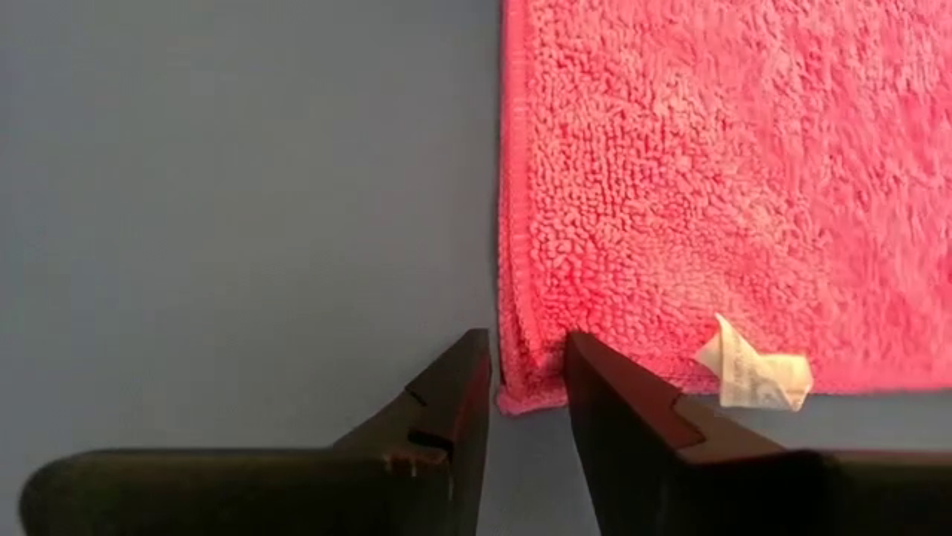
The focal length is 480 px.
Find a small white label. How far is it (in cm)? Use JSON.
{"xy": [756, 371], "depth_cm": 11.5}
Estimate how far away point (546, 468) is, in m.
0.109
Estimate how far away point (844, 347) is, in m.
0.123
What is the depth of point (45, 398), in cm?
9.6
